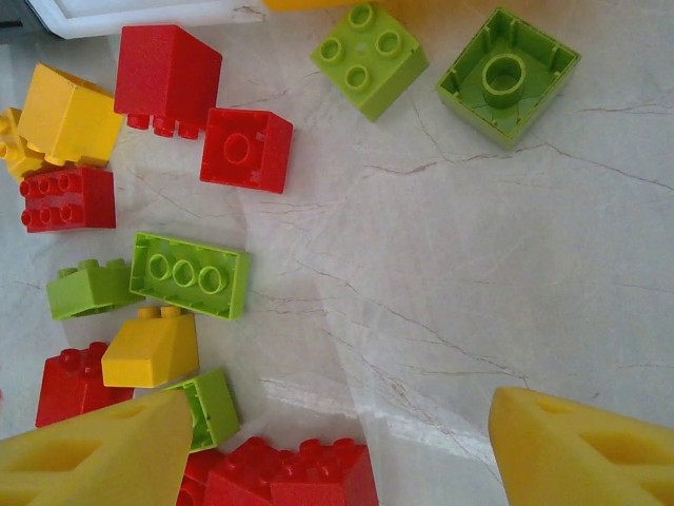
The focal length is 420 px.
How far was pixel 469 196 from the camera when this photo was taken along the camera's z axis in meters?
0.160

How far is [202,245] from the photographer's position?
19.2 cm

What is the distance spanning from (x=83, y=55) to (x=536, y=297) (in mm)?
270

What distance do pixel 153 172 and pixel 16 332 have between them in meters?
0.154

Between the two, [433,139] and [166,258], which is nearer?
[433,139]

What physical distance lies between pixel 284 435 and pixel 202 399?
0.139 ft

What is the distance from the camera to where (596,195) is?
0.471 feet

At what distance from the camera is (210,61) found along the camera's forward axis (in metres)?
0.195

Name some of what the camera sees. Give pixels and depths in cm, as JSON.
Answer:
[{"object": "red lego", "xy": [290, 474], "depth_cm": 16.3}]

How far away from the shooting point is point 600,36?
142 millimetres

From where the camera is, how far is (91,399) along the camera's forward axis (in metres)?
0.204

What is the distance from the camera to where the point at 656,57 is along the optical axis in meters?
0.136

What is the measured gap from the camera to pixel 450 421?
0.165 m

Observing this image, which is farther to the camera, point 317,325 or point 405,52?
point 317,325

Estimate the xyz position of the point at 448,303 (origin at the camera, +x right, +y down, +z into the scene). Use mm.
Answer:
(46, 19, 164)

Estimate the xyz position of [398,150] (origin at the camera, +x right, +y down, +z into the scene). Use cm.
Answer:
(2.7, -4.3, 17.0)

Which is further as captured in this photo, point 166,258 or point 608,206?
point 166,258

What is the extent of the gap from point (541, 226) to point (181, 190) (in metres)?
0.168
